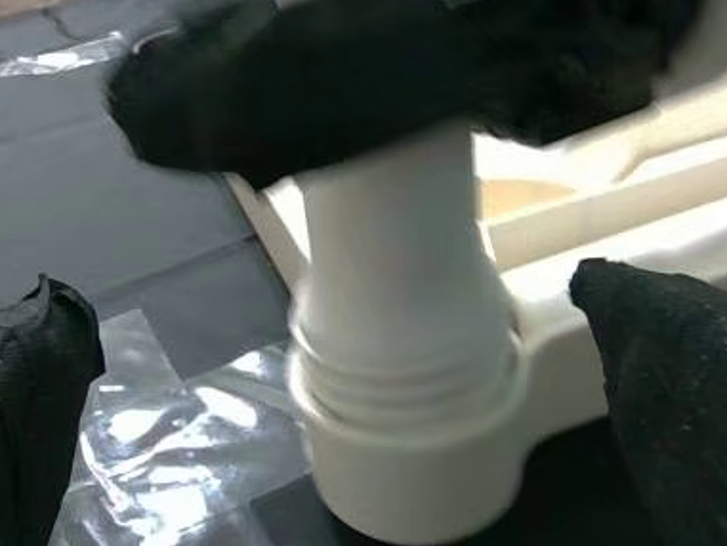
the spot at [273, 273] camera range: 11.5 in
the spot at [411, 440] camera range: 6.5 in
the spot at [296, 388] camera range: 7.1 in
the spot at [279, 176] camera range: 4.5 in
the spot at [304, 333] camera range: 6.9 in
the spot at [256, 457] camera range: 8.5 in
